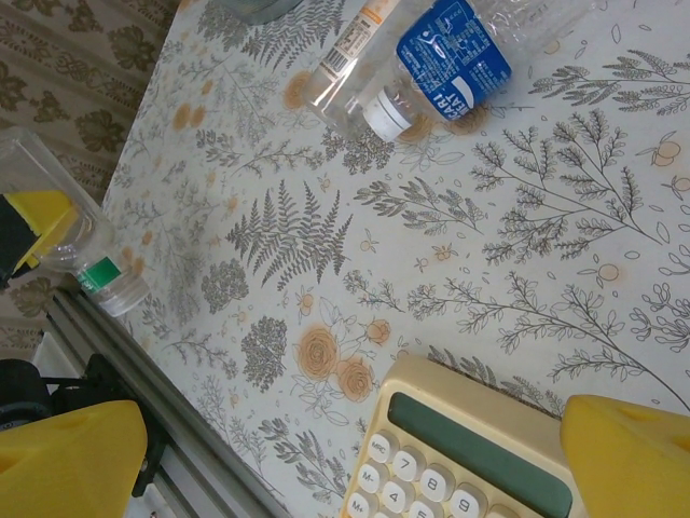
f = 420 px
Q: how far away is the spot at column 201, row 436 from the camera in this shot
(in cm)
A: 38.8
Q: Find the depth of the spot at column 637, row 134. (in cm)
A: 22.4
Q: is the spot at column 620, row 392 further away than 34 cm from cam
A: No
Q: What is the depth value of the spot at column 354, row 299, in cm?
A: 31.4
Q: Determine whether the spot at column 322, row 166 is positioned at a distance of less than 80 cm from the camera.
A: Yes
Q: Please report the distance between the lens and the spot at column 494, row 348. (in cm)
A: 24.6
